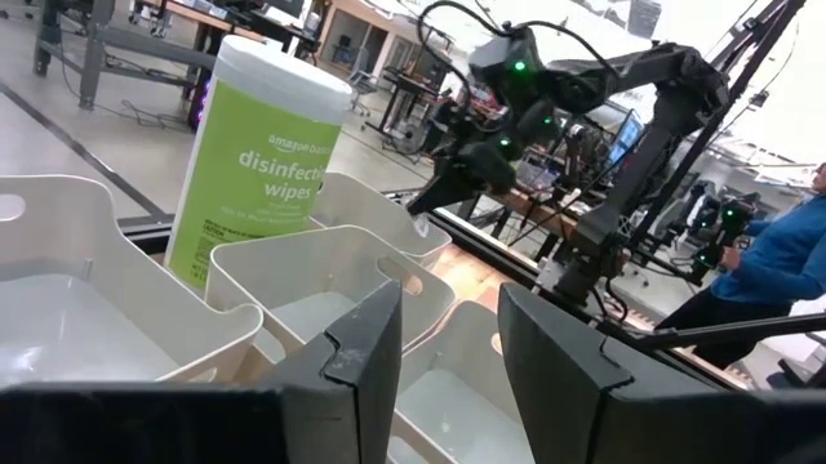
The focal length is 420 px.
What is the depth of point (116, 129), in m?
2.711
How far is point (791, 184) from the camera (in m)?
3.379
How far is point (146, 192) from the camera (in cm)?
216.0
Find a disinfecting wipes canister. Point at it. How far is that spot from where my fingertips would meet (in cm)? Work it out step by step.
Where the fingertips would meet: pixel (454, 308), depth: about 11.0 cm
Disinfecting wipes canister: pixel (276, 101), depth: about 29.6 cm
Forward = object depth - fingertip depth = 29.6 - 11.0 = 18.6 cm
Right of the fingertips: about -10.9 cm
Down from the fingertips: about -11.5 cm
Straight-line distance = sqrt(forward^2 + right^2 + down^2) = sqrt(18.6^2 + (-10.9)^2 + (-11.5)^2) = 24.4 cm
